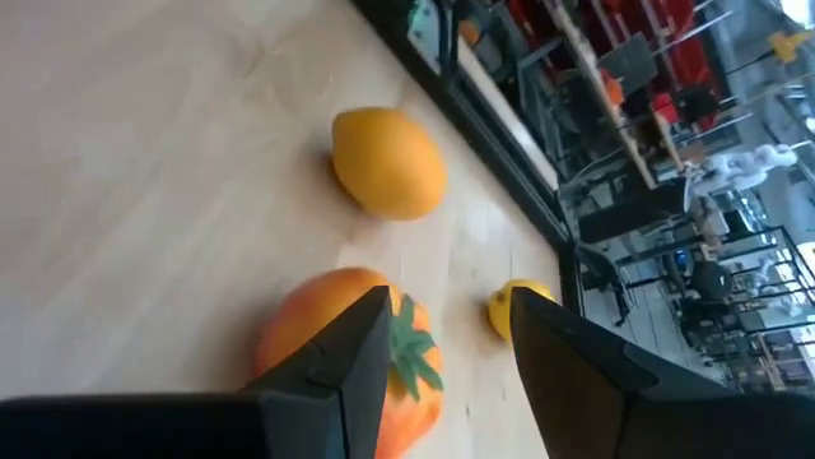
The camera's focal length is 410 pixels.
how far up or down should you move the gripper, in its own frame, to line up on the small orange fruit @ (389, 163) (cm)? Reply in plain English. I'd say 1.0 centimetres up.
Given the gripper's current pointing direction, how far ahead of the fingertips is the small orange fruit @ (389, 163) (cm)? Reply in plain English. Something like 13.1 centimetres.
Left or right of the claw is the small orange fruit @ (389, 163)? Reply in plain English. Left, as far as I can tell.
